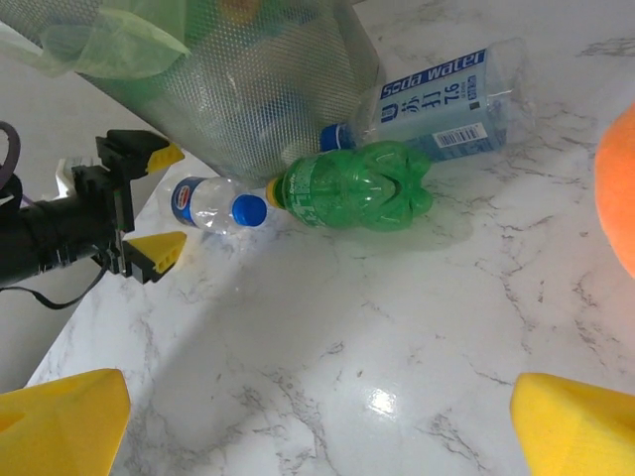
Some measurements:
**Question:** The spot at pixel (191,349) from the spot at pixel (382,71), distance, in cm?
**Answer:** About 32.6 cm

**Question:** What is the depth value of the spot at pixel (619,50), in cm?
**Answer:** About 25.8 cm

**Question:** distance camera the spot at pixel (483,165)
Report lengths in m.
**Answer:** About 0.275 m

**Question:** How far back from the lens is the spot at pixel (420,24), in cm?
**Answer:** About 41.4 cm

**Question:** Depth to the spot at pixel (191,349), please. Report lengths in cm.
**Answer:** About 36.3 cm

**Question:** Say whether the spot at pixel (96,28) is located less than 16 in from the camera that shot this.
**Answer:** Yes

